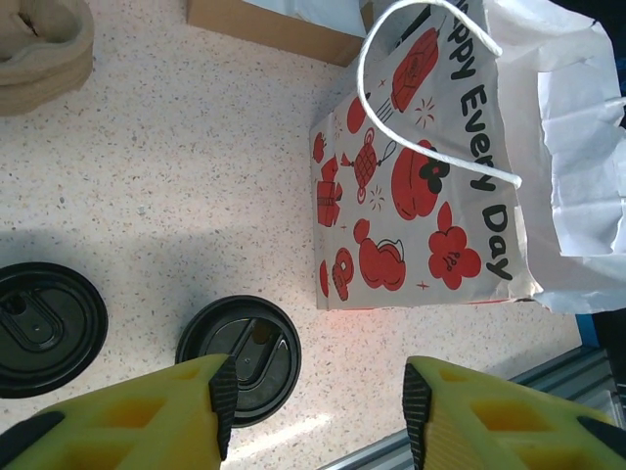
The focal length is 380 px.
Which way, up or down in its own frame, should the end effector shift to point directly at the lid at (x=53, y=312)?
It's down.
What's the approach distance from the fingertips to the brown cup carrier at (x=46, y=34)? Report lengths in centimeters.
Looks like 25.9 cm.
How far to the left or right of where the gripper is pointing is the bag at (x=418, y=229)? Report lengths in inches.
About 2.8 in right.
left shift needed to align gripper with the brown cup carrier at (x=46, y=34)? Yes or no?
yes
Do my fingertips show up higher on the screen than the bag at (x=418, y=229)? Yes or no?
No.
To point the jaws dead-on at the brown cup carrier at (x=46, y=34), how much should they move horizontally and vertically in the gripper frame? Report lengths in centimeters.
It's 21.2 cm left and 7.8 cm up.
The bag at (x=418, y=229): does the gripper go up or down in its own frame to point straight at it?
It's down in the gripper's frame.
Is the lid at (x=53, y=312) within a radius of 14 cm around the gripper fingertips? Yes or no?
no
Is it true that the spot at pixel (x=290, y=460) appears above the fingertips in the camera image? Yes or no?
No.
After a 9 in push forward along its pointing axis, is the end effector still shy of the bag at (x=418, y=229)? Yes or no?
no
